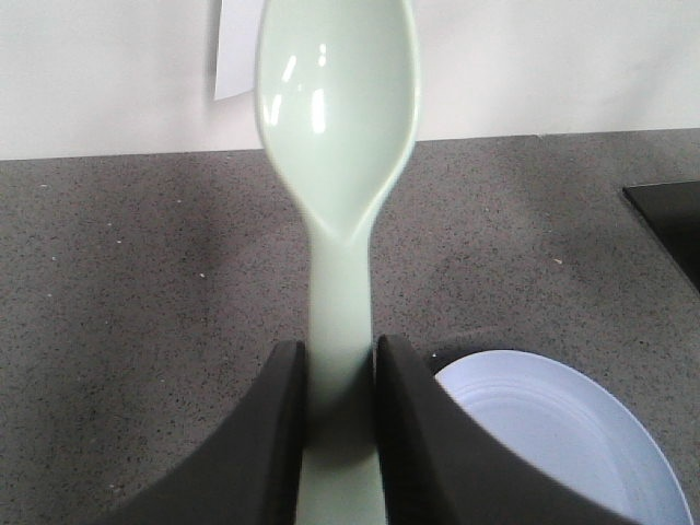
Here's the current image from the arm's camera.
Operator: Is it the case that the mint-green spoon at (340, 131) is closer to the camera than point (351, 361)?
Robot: No
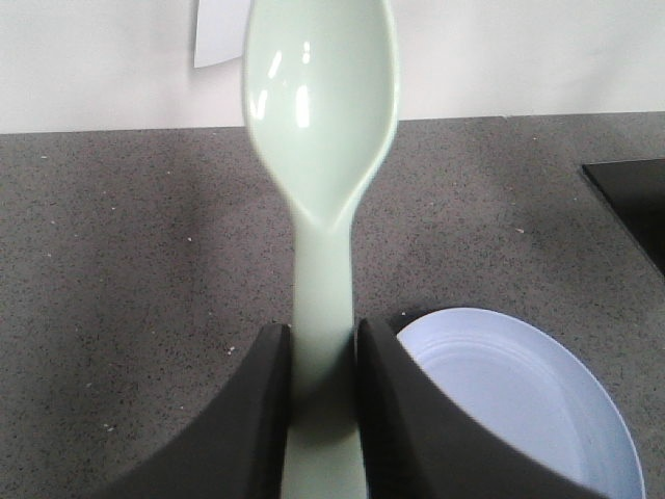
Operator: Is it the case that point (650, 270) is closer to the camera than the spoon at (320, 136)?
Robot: No
